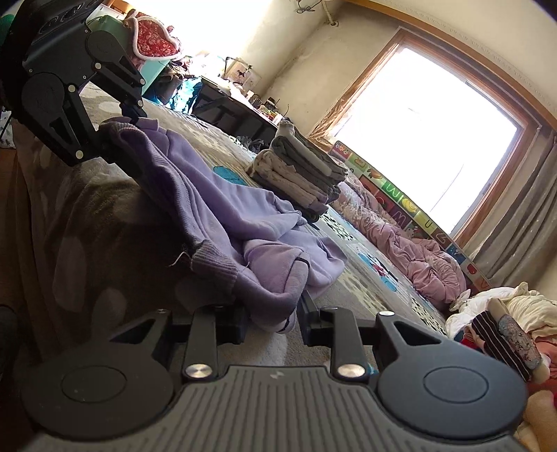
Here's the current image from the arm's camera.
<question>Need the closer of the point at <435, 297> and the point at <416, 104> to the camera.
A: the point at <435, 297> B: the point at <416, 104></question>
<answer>A</answer>
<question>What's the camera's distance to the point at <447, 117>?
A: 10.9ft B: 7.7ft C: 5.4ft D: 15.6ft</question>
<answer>C</answer>
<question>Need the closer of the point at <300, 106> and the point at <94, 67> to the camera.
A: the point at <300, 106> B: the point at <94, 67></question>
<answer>B</answer>
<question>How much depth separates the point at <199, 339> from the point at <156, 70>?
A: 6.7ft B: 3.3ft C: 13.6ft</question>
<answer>B</answer>
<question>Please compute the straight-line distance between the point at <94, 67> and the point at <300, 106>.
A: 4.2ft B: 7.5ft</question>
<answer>B</answer>
